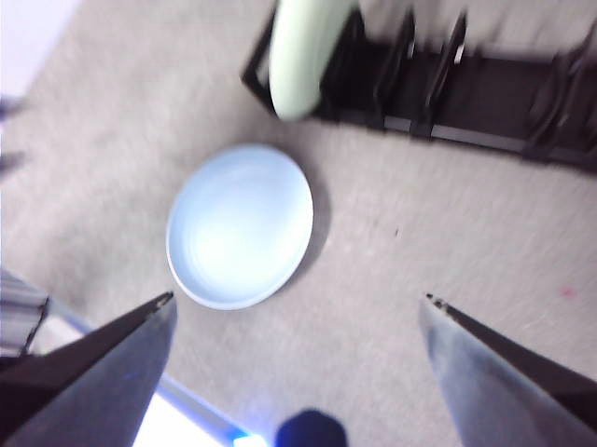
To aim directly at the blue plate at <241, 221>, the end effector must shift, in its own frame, down.
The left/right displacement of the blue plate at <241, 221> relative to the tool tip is 7.9 cm to the left.
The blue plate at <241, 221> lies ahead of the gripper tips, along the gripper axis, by 37.0 cm.
